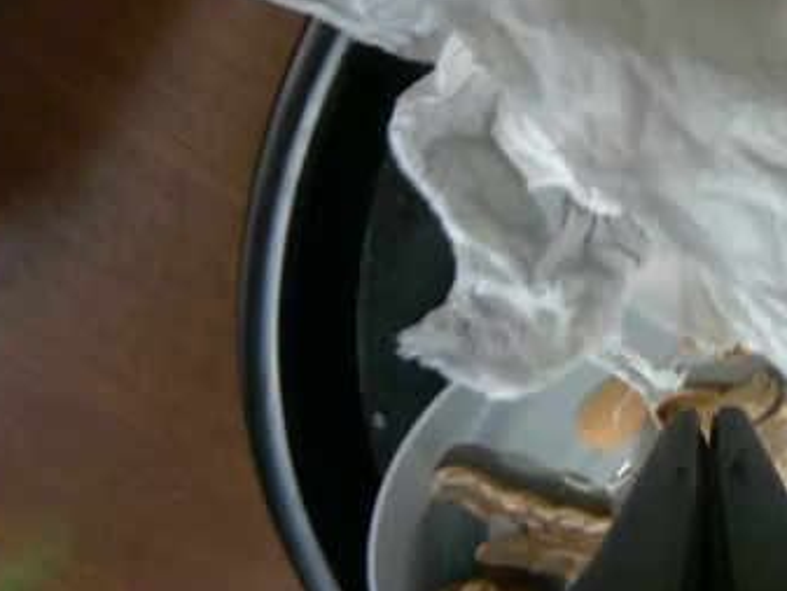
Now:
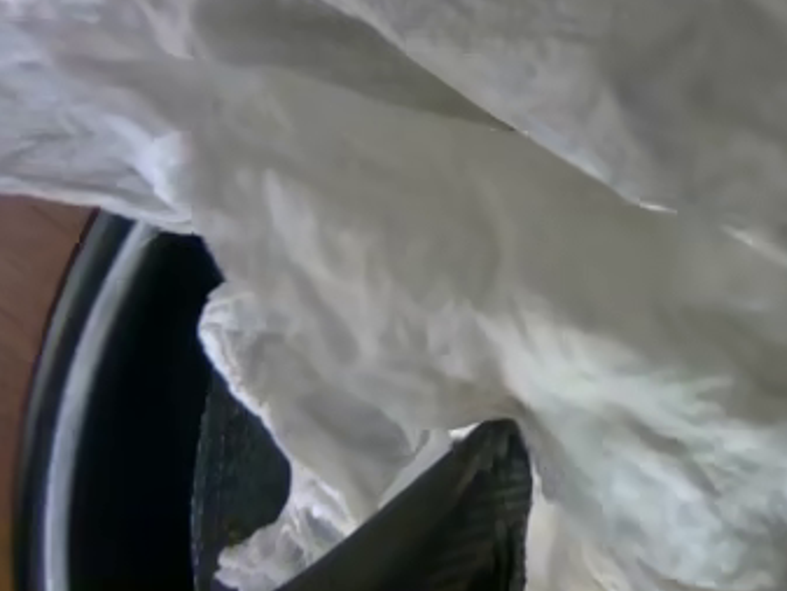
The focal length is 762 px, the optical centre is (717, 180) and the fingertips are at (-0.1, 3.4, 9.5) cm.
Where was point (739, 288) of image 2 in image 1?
out of view
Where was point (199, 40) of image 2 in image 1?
out of view
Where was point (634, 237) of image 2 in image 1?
[742, 16]
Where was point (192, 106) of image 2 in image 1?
out of view
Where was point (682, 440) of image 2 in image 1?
[785, 165]
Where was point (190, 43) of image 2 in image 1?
out of view
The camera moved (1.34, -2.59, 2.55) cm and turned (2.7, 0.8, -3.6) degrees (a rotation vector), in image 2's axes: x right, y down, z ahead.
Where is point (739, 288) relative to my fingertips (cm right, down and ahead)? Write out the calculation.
Match in image 1: out of view, so can't triangulate
Depth ≈ 9.1 cm
Right of the camera = (x − centre x) × depth ÷ focal length = (739 − 717) × 9.1 ÷ 762 = 0.3 cm
Down from the camera = (y − centre y) × depth ÷ focal length = (288 − 180) × 9.1 ÷ 762 = 1.3 cm
Offset = (right, down, depth) − fingertips = (0.3, 1.3, 9.1) − (-0.1, 3.4, 9.5) = (0.4, -2.1, -0.4) cm
If I closed now, would that point be between the fingertips? no
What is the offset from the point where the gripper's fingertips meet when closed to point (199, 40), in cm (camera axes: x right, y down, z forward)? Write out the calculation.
Match in image 1: out of view, so can't triangulate
Depth ≈ 8.6 cm
Right of the camera = (x − centre x) × depth ÷ focal length = (199 − 717) × 8.6 ÷ 762 = -5.8 cm
Down from the camera = (y − centre y) × depth ÷ focal length = (40 − 180) × 8.6 ÷ 762 = -1.6 cm
Offset = (right, down, depth) − fingertips = (-5.8, -1.6, 8.6) − (-0.1, 3.4, 9.5) = (-5.7, -5.0, -0.9) cm
If I closed now, would that point be between the fingertips? no
